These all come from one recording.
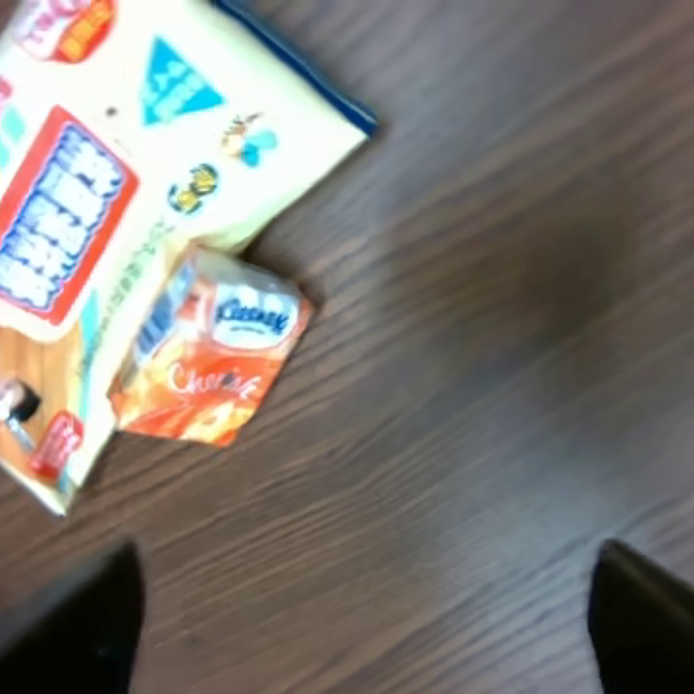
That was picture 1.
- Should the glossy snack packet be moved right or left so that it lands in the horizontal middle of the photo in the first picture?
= right
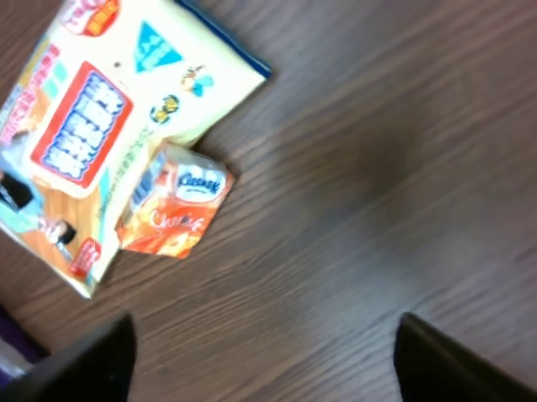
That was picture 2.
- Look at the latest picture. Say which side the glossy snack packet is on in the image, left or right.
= left
